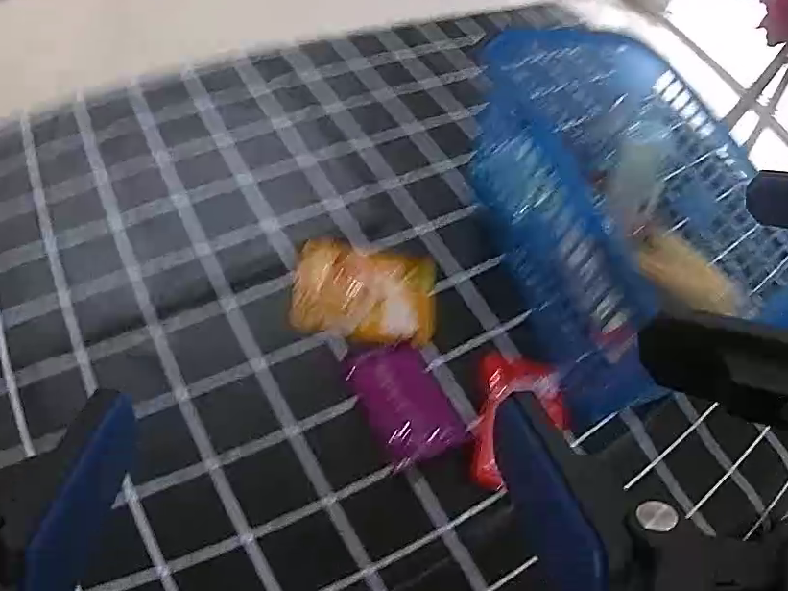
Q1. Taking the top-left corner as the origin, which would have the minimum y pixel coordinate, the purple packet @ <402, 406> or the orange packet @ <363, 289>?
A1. the orange packet

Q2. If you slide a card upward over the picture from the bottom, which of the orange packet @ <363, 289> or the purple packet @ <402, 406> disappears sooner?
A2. the purple packet

